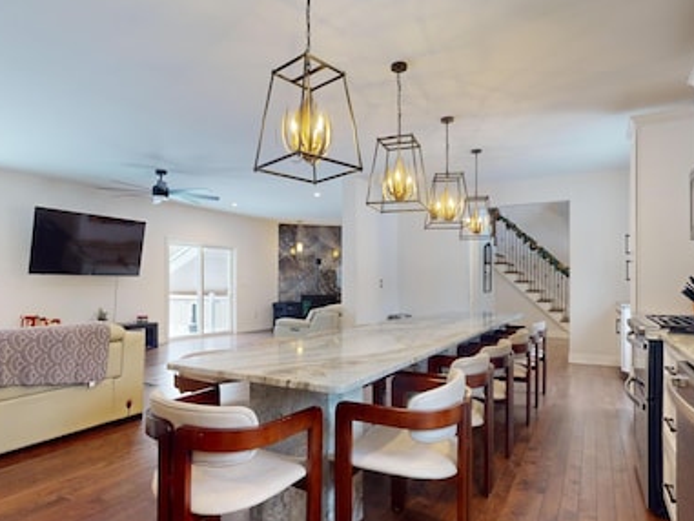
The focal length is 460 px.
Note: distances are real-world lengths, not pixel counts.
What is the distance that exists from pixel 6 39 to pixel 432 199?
10.4ft

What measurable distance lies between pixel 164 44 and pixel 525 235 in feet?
27.0

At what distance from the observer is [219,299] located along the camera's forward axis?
9.92m

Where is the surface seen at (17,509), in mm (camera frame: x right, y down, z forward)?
(-1655, 1253, 2294)

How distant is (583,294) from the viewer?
20.1ft

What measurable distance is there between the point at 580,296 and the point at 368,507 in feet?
16.2

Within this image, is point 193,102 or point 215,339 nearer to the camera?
point 193,102

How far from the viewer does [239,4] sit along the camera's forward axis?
8.32 ft

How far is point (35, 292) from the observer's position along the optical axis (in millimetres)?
6605

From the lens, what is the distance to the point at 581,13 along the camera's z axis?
8.46 ft

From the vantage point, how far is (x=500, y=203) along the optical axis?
687 centimetres

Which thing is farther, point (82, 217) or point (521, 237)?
point (521, 237)

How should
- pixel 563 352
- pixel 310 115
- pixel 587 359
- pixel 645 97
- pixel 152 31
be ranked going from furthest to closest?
pixel 563 352, pixel 587 359, pixel 645 97, pixel 152 31, pixel 310 115

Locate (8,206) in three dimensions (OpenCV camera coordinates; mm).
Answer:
(-4569, -710, 6369)

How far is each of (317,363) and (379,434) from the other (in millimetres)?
437

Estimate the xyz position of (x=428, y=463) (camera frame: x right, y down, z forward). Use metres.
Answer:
(0.32, 0.79, 1.75)

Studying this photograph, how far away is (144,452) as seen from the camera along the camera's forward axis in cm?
305

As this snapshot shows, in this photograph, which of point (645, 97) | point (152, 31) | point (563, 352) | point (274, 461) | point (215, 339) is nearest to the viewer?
point (274, 461)

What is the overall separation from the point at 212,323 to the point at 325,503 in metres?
8.28

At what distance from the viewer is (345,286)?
644cm

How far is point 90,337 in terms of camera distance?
336 centimetres

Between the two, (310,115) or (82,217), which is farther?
(82,217)

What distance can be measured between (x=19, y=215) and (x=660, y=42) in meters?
7.39
